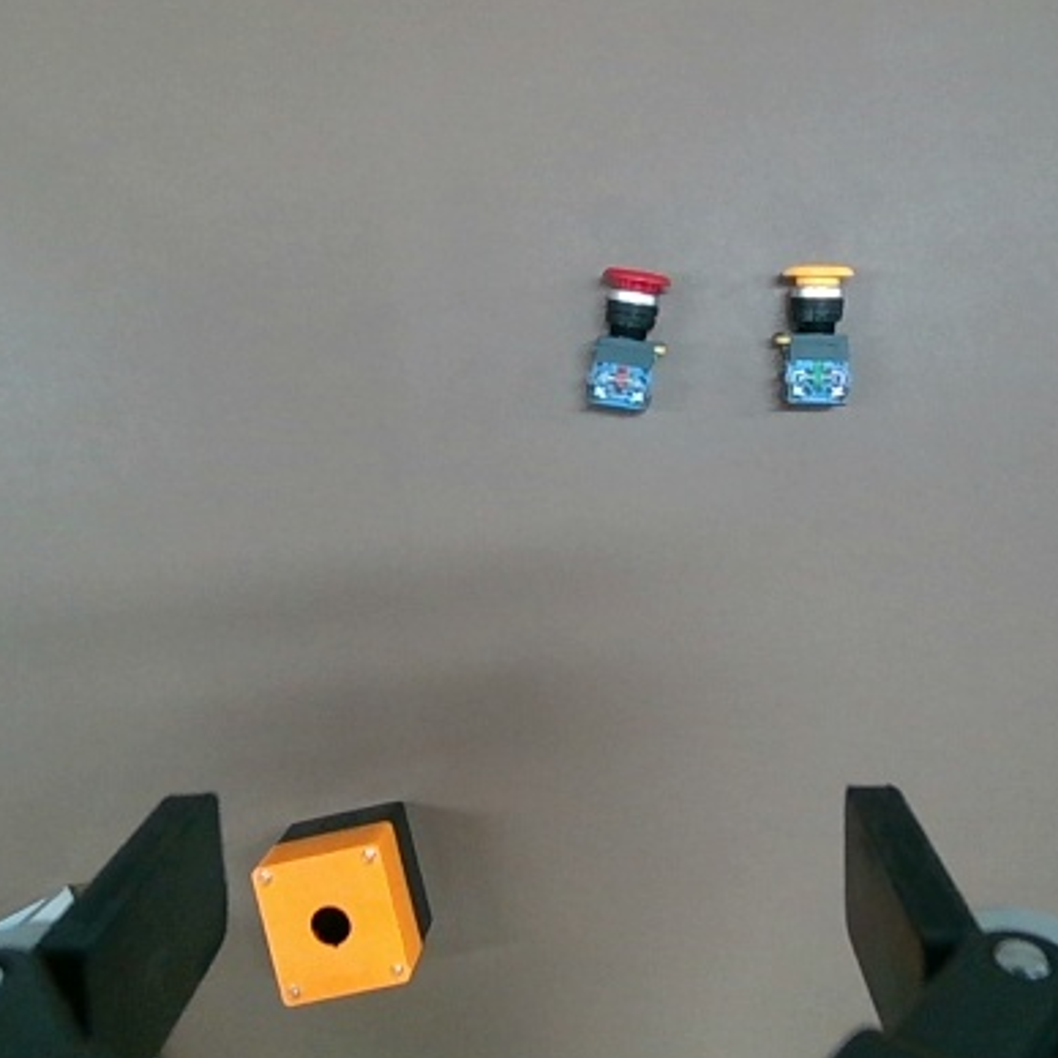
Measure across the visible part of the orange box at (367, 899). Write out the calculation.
Real span ≈ 8.7 cm
Opposite edges: (265, 924), (424, 886)
Span in the image = √((424 - 265)² + (924 - 886)²) = 163 px
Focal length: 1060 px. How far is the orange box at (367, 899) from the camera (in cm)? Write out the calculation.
Distance from the camera = focal length · real span / span in the image = 1060 · 8.7 / 163 = 56.6 cm
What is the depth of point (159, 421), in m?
0.620
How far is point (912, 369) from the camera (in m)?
0.603
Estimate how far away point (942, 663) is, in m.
0.609
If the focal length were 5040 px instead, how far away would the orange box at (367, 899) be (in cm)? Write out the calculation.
Distance from the camera = focal length · real span / span in the image = 5040 · 8.7 / 163 = 269.0 cm
